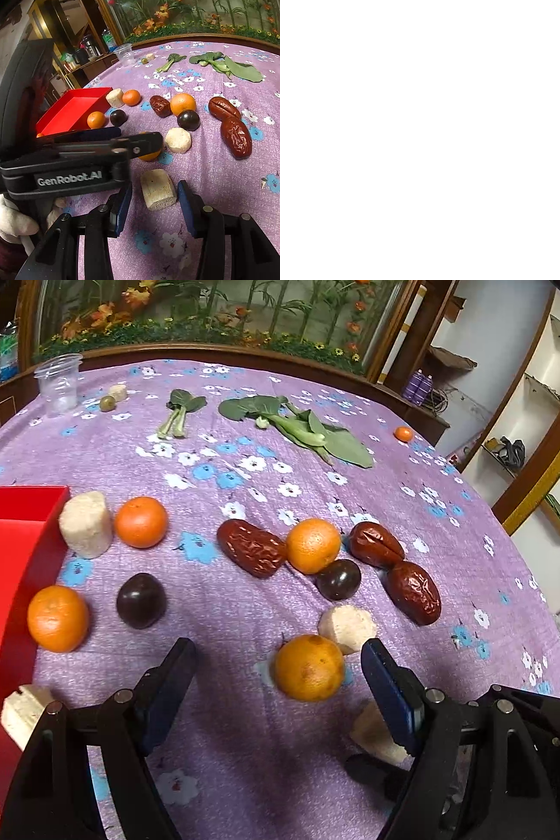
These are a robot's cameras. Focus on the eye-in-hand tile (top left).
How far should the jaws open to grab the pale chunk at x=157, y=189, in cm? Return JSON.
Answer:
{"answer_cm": 2.8}
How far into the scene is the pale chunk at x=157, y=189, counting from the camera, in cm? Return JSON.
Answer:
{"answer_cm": 11.0}
